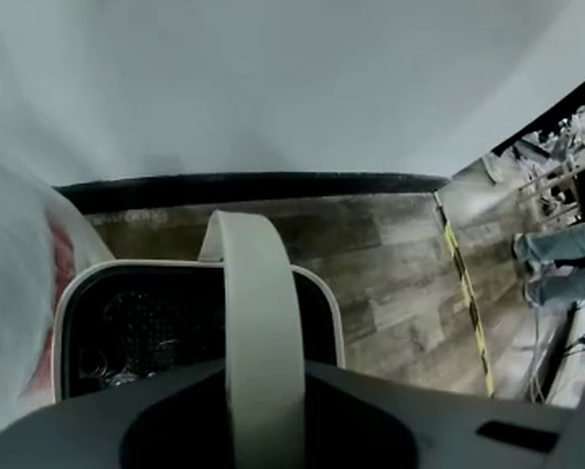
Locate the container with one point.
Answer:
(83, 305)

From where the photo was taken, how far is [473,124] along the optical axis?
1.526 feet

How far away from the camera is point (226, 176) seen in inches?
16.87

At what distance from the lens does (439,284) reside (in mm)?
707

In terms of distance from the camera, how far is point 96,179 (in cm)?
32.0

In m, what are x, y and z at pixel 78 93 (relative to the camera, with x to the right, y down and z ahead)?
(-0.228, -0.158, 0.184)

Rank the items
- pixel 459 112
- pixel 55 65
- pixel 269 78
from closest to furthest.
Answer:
1. pixel 55 65
2. pixel 269 78
3. pixel 459 112

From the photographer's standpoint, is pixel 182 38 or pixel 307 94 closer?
pixel 182 38

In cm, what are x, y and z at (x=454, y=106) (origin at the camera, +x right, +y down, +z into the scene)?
(30.7, -23.5, 39.3)

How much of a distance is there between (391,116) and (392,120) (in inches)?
0.58

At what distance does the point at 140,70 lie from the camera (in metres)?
0.20

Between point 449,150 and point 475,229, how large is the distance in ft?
1.68

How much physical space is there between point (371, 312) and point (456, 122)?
0.46m

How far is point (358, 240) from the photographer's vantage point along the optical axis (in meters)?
0.61

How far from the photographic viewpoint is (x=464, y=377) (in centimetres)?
67.7

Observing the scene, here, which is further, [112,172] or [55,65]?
[112,172]

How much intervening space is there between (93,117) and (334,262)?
1.702 feet

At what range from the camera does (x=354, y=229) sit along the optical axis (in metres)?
0.61
